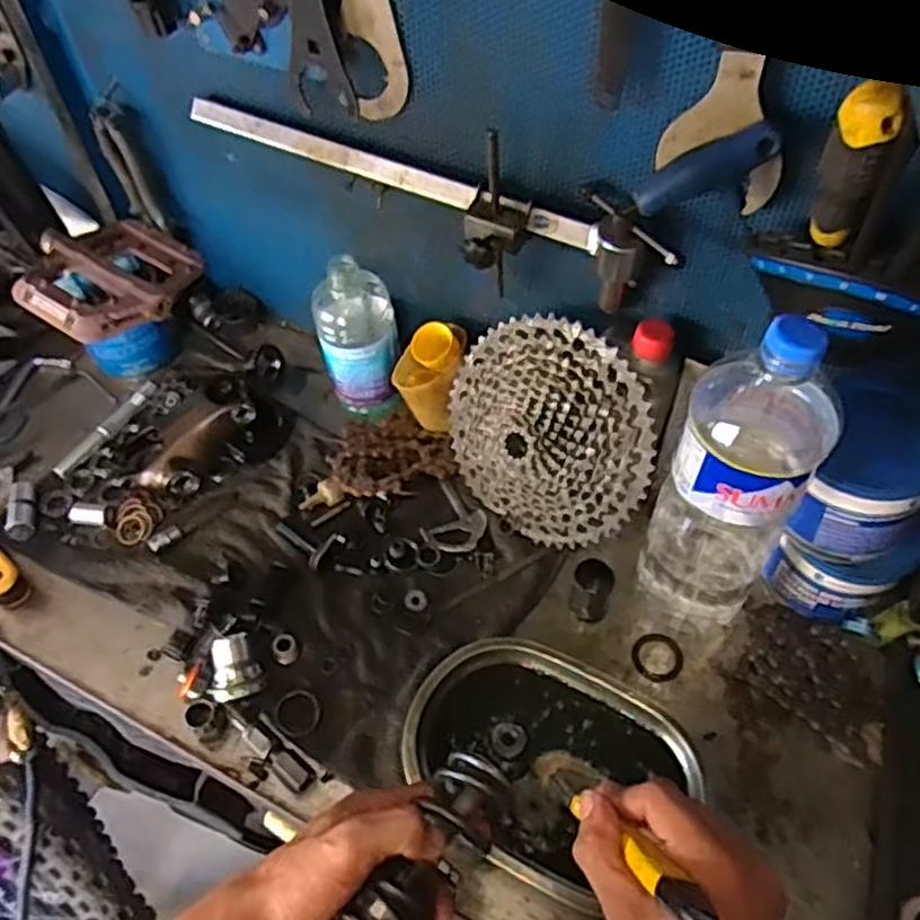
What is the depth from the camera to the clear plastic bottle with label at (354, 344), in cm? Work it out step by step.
Edges: (340, 254), (377, 414)
True span across the view ≈ 15.9 cm
Apparent span = √((377 - 340)² + (414 - 254)²) = 164 px
Focal length ≈ 780 px
Distance from the camera = focal length × true span / apparent span = 780 × 15.9 / 164 = 75.6 cm
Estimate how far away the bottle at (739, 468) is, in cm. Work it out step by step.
Edges: (825, 329), (661, 608)
True span across the view ≈ 22.7 cm
Apparent span = √((825 - 661)² + (608 - 329)²) = 324 px
Distance from the camera = focal length × true span / apparent span = 780 × 22.7 / 324 = 54.6 cm
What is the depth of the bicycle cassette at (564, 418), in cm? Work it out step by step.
Edges: (554, 315), (554, 549)
True span across the view ≈ 19.7 cm
Apparent span = 549 - 315 = 234 px
Distance from the camera = focal length × true span / apparent span = 780 × 19.7 / 234 = 65.7 cm
